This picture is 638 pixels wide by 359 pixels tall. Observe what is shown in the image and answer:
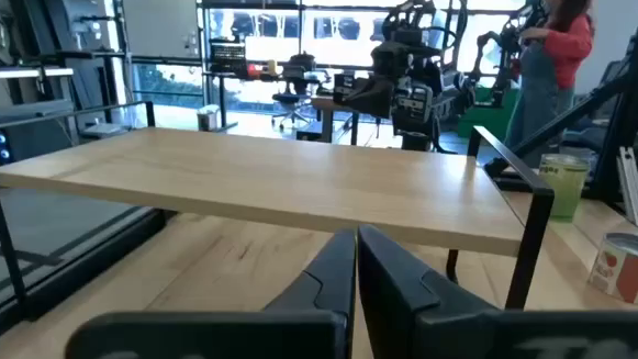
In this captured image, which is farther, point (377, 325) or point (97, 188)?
point (97, 188)

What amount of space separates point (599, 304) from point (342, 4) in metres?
3.51

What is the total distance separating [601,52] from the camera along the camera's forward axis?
2.91 metres

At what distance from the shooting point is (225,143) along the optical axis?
39.1cm

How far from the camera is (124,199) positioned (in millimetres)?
252

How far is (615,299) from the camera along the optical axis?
15.12 inches

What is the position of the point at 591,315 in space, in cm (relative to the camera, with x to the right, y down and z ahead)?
(2.7, 1.4, 3.5)

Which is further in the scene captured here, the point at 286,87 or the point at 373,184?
the point at 286,87

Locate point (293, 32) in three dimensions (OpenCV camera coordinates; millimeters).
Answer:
(-249, -1454, 3506)

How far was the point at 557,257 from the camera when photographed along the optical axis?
1.511ft

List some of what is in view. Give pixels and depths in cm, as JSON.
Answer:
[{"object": "green can", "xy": [564, 187], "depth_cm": 54.1}, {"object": "red-and-white can", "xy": [630, 269], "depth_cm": 36.9}]

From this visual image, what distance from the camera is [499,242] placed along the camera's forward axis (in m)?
0.20

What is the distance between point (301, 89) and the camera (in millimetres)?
3540

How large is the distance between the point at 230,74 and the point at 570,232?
357.0 centimetres

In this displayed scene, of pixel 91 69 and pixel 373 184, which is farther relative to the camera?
pixel 91 69

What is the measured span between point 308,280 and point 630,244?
470mm

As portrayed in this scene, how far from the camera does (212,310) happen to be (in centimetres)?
34.2

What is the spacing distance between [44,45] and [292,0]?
88.21 inches
